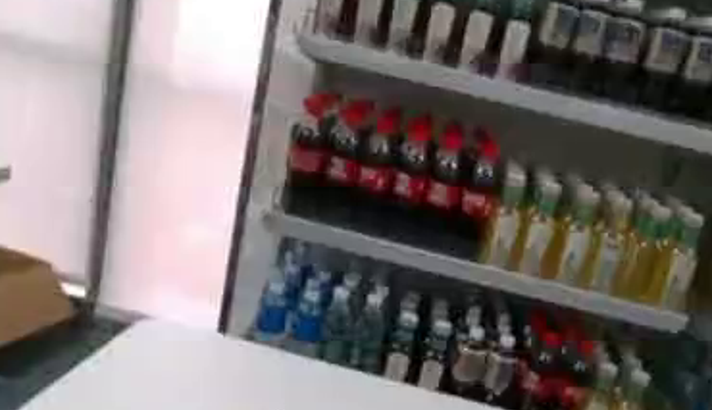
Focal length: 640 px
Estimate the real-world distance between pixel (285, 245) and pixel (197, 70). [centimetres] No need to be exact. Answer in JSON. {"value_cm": 67}
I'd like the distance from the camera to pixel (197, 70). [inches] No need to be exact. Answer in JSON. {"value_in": 78}
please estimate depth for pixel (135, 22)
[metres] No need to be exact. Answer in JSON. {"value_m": 1.98}
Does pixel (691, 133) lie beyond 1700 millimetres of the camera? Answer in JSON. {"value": false}
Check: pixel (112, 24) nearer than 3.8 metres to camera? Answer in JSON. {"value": true}
